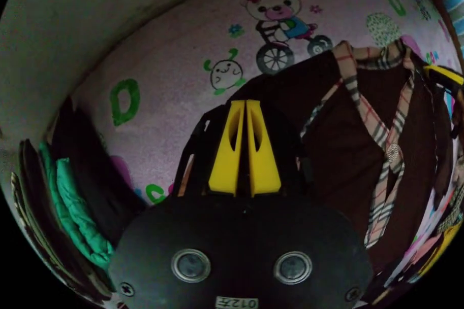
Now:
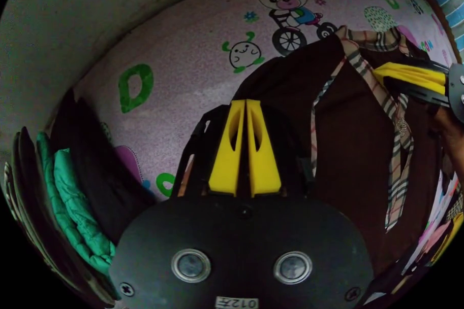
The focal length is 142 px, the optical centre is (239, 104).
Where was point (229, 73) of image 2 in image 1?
[210, 95]
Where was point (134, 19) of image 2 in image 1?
[123, 30]
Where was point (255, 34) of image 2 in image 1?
[238, 51]
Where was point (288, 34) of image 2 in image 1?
[274, 51]
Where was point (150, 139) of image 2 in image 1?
[139, 153]
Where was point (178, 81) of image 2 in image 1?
[161, 101]
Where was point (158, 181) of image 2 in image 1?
[148, 190]
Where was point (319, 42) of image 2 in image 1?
[310, 60]
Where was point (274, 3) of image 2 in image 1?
[263, 13]
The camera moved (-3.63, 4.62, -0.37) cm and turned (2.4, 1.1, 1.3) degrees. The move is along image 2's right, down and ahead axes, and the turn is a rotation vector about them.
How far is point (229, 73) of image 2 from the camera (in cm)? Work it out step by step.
Match in image 1: (210, 95)
Lens distortion: small
Without the rotation = (210, 95) rotated by (-2.4, -1.1, -1.3) degrees = (207, 102)
Parallax in y = 102 − 73 = 29 px
Pixels from centre = 102 − 104 = -2 px
Depth = (focal length × move down − pixels from centre × move ahead) ÷ parallax = (142 × 4.62 − (-2) × (-0.37)) ÷ 29 = (656.04 − 0.74) ÷ 29 = 655.3 ÷ 29 = 22.6 cm
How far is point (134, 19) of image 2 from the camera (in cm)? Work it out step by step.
Match in image 1: (123, 30)
Lens distortion: too large to triangulate
Depth ≈ 26.2 cm
